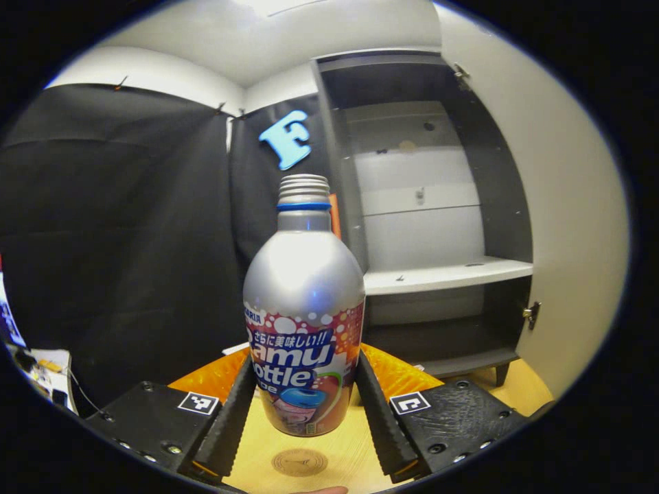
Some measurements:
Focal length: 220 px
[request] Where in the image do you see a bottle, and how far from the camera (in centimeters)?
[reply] (305, 322), 8.4 centimeters
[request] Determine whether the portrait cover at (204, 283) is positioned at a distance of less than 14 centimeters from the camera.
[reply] This image doesn't seem to have a portrait cover in it.
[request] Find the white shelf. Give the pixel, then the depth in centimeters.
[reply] (445, 276), 31.8 centimeters
